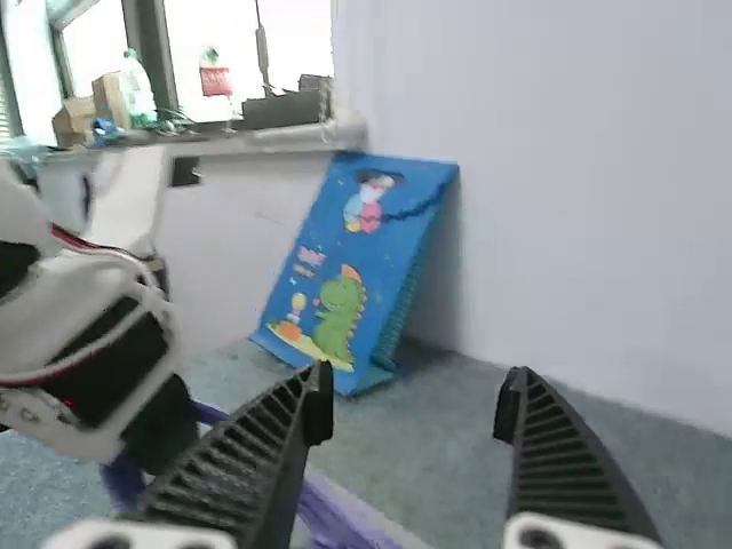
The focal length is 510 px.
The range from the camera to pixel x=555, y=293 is 49.1 cm.
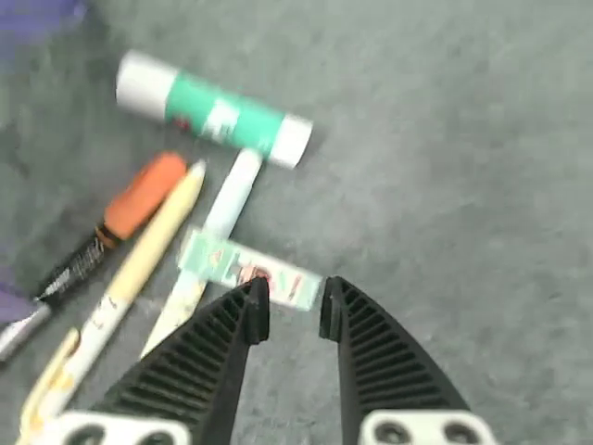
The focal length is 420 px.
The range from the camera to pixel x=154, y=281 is 18.6 cm.
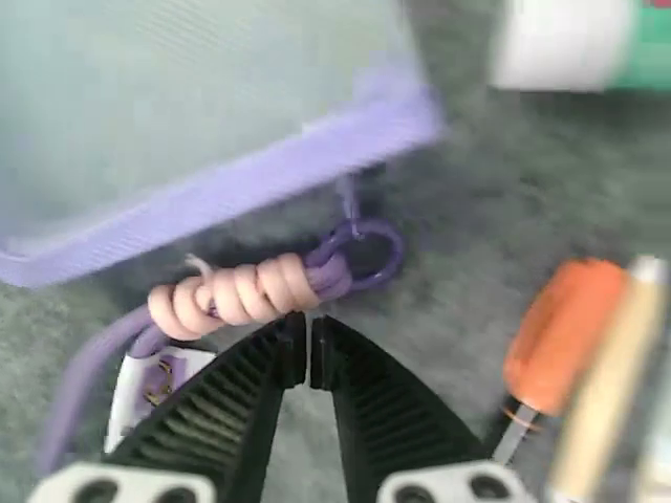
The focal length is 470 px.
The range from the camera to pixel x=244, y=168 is 12.6 cm.
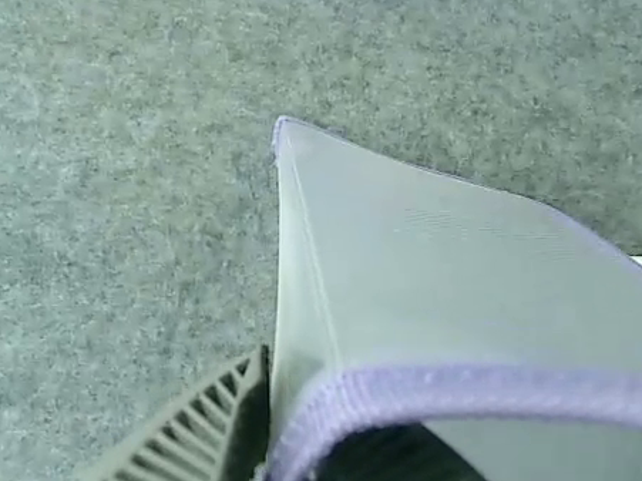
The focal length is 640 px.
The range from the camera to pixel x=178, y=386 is 27.2 cm.
